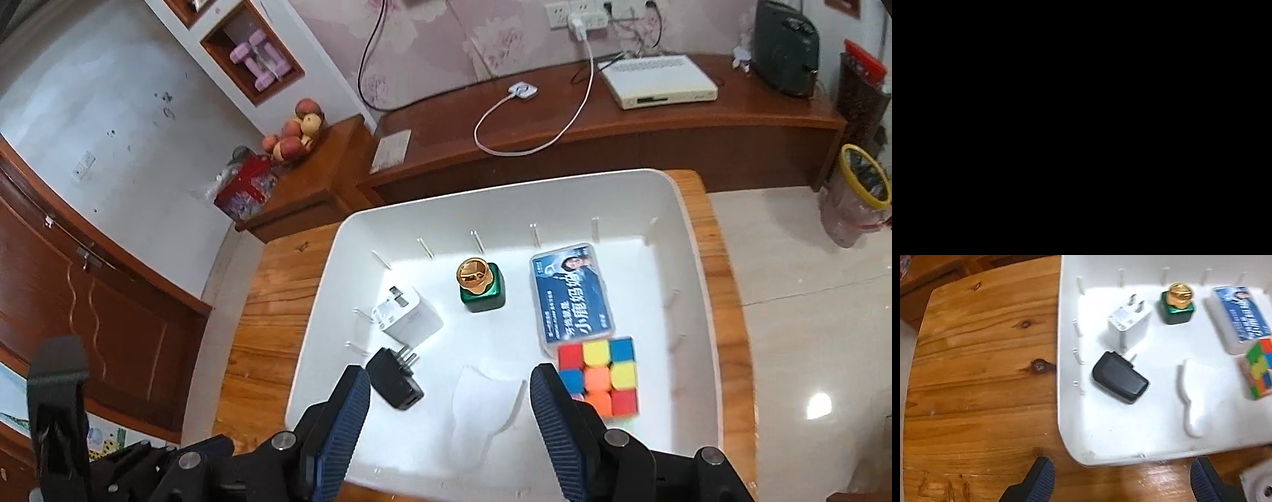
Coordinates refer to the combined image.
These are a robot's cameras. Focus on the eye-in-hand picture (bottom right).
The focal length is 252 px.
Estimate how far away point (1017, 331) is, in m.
0.301
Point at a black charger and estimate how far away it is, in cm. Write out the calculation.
Location: (1119, 377)
Opposite edges: (1097, 361), (1141, 395)
Size in the image = sqrt((1141 - 1097)^2 + (395 - 361)^2) = 56 px
Actual size: about 5.8 cm
Depth = focal length * actual size / size in the image = 252 * 5.8 / 56 = 26.1 cm
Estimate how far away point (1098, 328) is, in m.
0.298
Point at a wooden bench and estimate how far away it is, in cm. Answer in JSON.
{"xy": [976, 388], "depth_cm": 27.8}
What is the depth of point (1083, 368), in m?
0.282
